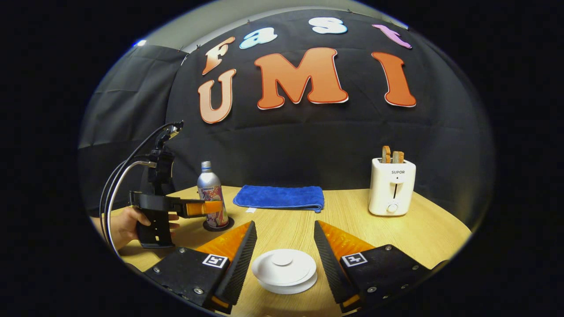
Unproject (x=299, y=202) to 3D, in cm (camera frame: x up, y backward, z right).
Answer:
(-15.0, -44.3, 5.6)

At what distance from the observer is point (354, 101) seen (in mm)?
416

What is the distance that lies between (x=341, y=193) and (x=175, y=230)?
59.4 centimetres

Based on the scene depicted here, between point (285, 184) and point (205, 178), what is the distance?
36.3cm

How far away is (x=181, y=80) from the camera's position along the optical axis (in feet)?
2.055

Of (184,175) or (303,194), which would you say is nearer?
(303,194)

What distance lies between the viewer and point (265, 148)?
22.67 inches

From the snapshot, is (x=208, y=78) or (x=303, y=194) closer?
(x=303, y=194)

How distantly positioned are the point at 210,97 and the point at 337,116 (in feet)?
2.056

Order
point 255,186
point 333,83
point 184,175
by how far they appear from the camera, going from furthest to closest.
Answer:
point 184,175
point 255,186
point 333,83

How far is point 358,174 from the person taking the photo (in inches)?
19.45

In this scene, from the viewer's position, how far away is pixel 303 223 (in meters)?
0.334

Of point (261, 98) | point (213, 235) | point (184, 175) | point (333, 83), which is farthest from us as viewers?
point (184, 175)

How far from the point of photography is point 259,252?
8.60 inches

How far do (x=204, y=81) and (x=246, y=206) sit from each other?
2.572 feet

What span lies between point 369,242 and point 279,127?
1.692 feet

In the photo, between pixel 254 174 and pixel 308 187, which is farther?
pixel 254 174

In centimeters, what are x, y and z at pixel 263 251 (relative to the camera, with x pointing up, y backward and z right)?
(-20.1, -22.4, -3.9)

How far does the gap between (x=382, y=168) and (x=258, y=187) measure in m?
0.471

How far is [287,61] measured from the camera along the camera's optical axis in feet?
1.434

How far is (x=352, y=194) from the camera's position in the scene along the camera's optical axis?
48.4cm

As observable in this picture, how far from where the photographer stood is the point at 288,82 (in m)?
0.467

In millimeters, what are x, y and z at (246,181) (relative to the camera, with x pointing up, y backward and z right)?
(-105, -650, -177)
